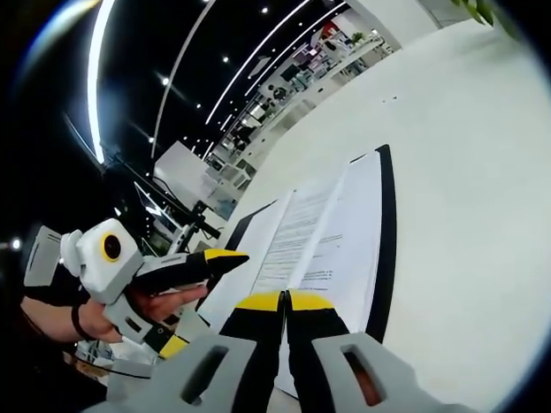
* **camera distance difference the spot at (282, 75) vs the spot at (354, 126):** 4325mm
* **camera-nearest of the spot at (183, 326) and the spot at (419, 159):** the spot at (419, 159)
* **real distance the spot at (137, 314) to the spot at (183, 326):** 429mm
